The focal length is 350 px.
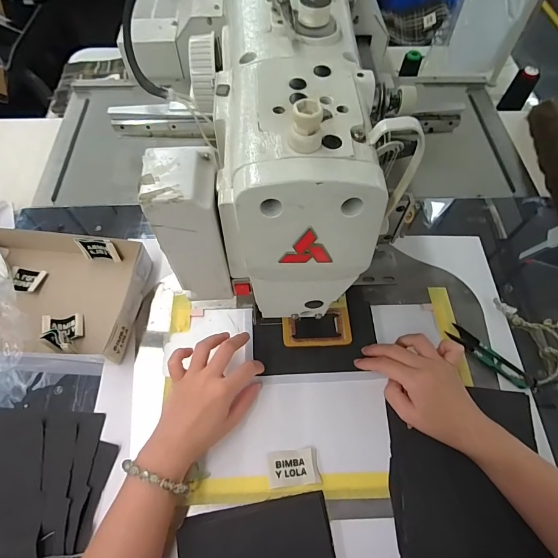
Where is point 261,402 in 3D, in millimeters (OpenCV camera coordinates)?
(-20, 141, 380)

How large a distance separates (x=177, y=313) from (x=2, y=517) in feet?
0.87

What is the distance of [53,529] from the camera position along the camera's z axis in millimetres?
304

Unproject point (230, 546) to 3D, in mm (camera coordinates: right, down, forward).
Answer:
(-48, 260, 310)

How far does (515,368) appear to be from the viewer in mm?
408

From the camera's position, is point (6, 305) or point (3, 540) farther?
point (6, 305)

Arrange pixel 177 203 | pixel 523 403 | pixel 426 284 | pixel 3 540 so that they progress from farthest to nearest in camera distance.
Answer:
pixel 426 284
pixel 523 403
pixel 3 540
pixel 177 203

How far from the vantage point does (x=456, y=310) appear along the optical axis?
17.95 inches

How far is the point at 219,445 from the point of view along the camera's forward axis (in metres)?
0.36

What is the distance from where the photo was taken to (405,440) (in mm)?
360

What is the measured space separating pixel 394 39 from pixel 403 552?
1.68 m

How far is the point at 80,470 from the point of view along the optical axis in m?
0.34

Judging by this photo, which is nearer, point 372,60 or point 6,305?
point 6,305

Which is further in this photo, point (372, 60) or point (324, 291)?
point (372, 60)

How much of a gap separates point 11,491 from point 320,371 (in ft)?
1.13

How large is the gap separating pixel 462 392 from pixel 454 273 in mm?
186

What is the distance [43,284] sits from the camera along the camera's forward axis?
0.47 meters

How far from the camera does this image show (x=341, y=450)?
36.0 cm

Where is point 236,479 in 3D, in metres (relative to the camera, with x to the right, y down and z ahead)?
(-0.045, 0.210, 0.339)

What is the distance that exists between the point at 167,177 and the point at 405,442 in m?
0.34

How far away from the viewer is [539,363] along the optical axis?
16.52 inches

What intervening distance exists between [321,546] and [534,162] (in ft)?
2.26

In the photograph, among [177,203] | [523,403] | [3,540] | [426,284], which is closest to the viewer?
[177,203]
